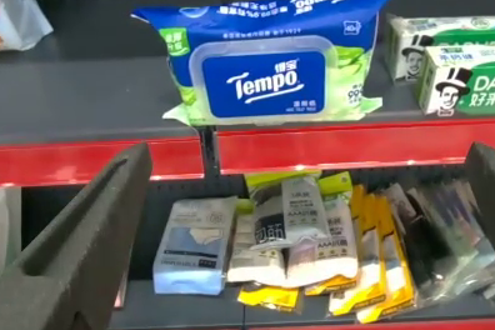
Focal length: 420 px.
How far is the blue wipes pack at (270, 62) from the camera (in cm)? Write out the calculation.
Physical size ≈ 9.7 cm
Edge pixels: (264, 0), (276, 122)
Size in the image = √((276 − 264)² + (122 − 0)²) = 123 px
Distance = focal length × physical size / size in the image = 420 × 9.7 / 123 = 33.1 cm
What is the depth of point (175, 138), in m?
0.380
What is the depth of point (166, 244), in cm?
72.7
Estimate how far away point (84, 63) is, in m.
0.481
